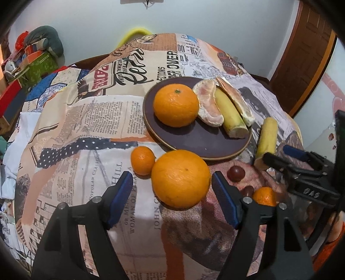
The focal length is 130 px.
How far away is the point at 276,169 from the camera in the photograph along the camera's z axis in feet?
0.41

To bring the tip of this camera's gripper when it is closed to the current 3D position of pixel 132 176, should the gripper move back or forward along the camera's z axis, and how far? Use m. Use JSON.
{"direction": "back", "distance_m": 0.019}

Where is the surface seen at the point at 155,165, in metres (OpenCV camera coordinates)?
(-0.017, 0.026, 0.130)

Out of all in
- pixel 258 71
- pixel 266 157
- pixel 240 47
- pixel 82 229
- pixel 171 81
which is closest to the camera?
pixel 82 229

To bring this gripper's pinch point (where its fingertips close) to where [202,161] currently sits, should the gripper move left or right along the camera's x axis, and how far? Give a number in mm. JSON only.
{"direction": "right", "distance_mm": 32}

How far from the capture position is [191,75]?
0.35m

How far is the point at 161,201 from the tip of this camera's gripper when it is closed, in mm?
37

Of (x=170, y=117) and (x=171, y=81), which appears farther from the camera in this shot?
(x=171, y=81)

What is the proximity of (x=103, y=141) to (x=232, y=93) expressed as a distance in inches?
8.73

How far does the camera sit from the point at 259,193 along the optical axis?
12.7 centimetres

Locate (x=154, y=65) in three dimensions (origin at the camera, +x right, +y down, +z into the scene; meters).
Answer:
(-0.059, -0.237, 0.377)

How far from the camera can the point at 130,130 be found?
187mm

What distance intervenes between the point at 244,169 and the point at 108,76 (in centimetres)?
34.6

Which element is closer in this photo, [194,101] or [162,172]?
[162,172]

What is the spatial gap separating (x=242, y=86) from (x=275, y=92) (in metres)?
2.08

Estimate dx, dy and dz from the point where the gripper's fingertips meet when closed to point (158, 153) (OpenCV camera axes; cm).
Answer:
(-1.9, -1.6, 4.3)

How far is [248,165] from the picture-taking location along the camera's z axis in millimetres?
174

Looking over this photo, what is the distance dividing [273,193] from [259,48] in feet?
6.87

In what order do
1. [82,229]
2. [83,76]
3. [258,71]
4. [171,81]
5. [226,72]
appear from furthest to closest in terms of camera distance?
[258,71] > [83,76] > [226,72] > [171,81] > [82,229]

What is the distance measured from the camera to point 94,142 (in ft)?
0.53

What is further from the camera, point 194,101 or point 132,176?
point 194,101

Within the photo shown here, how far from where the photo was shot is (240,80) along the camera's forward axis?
357 millimetres

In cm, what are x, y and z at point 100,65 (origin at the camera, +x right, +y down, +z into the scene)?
(-30.5, -31.1, 43.6)

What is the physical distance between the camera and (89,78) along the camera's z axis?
25.7cm

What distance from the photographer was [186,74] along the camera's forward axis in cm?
35.3

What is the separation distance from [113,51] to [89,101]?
0.50 metres

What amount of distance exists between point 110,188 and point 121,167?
2.70 inches
